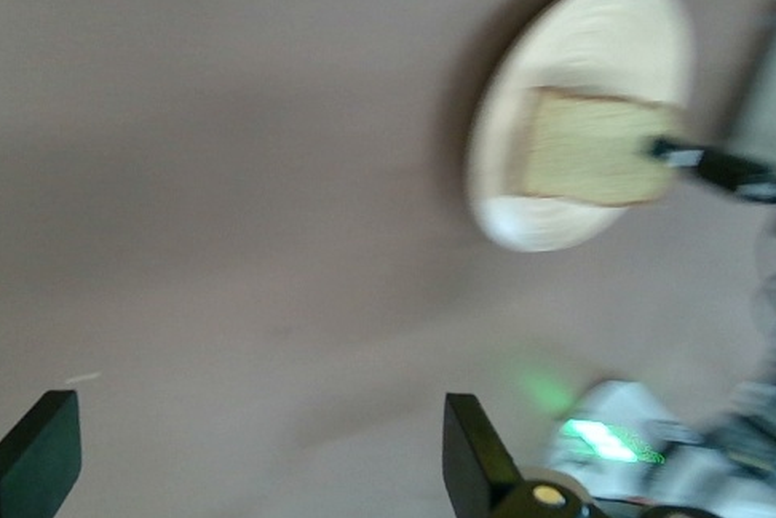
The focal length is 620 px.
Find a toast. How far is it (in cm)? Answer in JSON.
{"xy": [589, 147], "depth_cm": 64.0}
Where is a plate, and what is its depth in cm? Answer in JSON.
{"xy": [617, 29], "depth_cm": 63.9}
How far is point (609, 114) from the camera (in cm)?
63.0
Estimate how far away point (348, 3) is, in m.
0.498
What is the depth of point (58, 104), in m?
0.416
